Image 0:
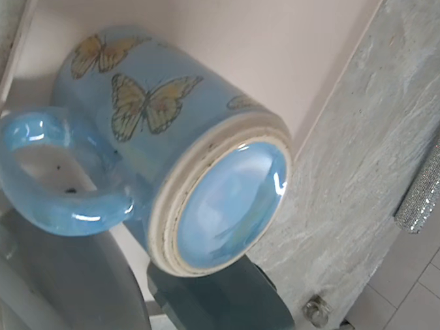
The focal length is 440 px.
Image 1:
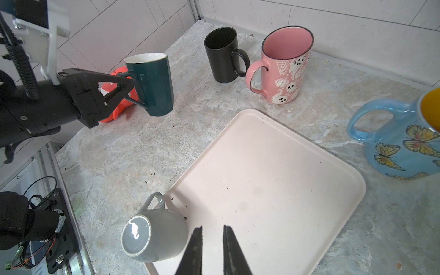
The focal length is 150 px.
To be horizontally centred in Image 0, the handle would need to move right.
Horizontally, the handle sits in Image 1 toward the right.
